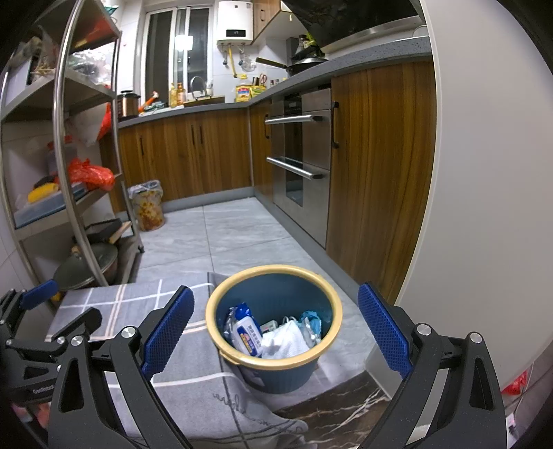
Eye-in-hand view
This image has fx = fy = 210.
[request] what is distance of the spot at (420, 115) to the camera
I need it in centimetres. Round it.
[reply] 32
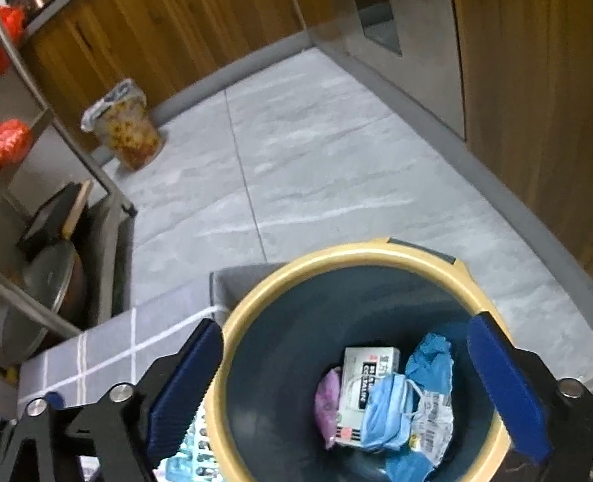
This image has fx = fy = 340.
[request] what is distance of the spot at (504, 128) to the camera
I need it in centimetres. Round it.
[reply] 40
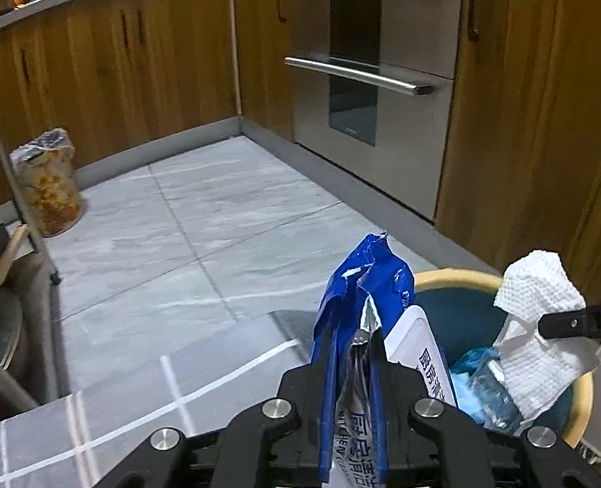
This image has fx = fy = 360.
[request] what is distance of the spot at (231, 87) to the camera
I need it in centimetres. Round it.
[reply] 143
